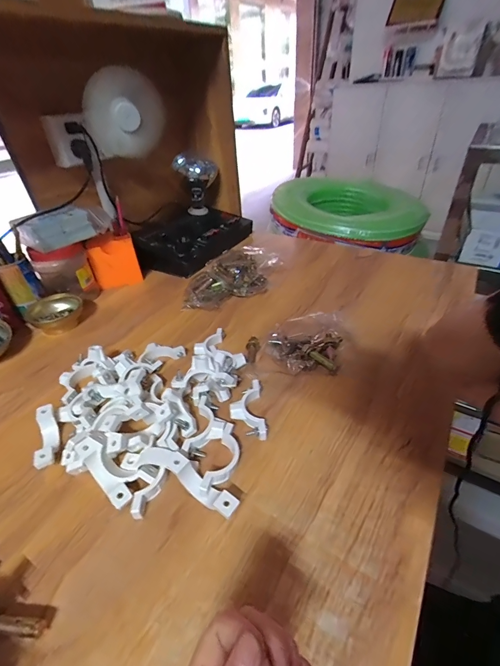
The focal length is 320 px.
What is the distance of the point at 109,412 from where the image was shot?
1.295 ft

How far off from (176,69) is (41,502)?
854 millimetres

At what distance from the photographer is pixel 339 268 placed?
29.68 inches

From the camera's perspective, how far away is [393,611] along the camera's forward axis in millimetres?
266

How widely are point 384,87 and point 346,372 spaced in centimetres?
258.3

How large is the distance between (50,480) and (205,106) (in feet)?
2.795

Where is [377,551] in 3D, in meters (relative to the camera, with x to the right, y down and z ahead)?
(0.118, 0.203, 0.298)

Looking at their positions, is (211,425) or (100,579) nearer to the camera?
(100,579)

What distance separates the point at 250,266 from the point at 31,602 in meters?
0.568

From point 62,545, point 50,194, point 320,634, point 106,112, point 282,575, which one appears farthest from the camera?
point 50,194

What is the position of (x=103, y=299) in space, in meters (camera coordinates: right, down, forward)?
(-0.319, -0.072, 0.696)

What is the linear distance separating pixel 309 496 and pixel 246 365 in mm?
204

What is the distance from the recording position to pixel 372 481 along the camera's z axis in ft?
1.145

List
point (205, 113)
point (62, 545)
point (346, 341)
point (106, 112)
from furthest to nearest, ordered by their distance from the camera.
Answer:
point (205, 113) → point (106, 112) → point (346, 341) → point (62, 545)

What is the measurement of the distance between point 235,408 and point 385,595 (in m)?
0.232

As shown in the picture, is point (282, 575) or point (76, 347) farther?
point (76, 347)

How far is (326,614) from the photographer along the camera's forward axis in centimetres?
26.4

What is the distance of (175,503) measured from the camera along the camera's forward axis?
1.105ft

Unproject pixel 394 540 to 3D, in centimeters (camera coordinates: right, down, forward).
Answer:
(13.7, 19.8, 30.5)

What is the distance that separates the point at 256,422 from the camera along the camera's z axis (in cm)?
40.1

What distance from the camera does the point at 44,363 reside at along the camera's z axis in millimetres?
549

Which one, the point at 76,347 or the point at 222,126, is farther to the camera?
the point at 222,126

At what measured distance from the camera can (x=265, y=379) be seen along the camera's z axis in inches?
18.71
